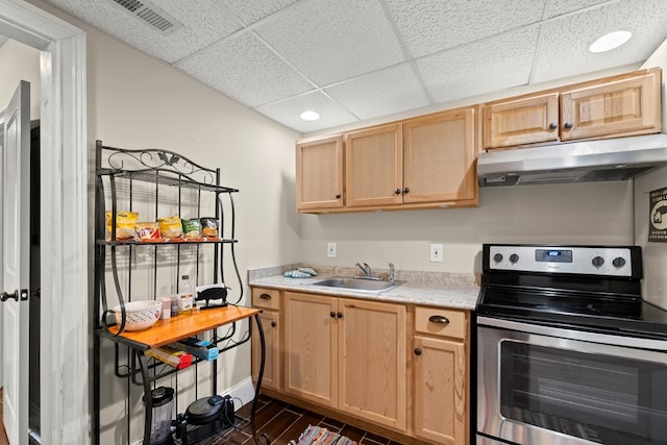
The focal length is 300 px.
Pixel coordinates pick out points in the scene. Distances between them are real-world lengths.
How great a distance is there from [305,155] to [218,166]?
72 centimetres

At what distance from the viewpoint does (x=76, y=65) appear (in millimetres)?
1351

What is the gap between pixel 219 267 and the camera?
209cm

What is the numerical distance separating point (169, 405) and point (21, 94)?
1693 mm

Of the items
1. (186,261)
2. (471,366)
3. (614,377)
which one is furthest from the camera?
(186,261)

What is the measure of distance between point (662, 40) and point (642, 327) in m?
1.47

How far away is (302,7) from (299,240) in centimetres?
199

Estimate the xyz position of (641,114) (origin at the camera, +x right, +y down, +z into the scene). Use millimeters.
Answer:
(1513, -533, 1451)

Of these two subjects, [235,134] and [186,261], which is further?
[235,134]

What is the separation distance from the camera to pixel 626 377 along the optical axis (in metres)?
1.26

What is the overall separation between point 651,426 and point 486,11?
1908 millimetres

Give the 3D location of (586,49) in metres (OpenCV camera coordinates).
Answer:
(1.37, -0.94, 1.61)

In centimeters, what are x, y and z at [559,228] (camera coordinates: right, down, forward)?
(145, 4, 190)

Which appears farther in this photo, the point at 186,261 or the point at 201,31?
the point at 186,261

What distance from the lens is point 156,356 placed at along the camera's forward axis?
1412mm

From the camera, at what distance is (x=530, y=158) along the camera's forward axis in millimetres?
1575

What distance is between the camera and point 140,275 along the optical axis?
5.39 ft

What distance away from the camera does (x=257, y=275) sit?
2.38m

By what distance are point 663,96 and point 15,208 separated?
3.32m

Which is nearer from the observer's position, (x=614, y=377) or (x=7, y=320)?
(x=614, y=377)

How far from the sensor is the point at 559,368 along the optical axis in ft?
4.50

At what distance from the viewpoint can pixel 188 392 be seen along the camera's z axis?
186cm

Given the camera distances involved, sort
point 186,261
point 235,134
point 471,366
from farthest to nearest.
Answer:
point 235,134, point 186,261, point 471,366
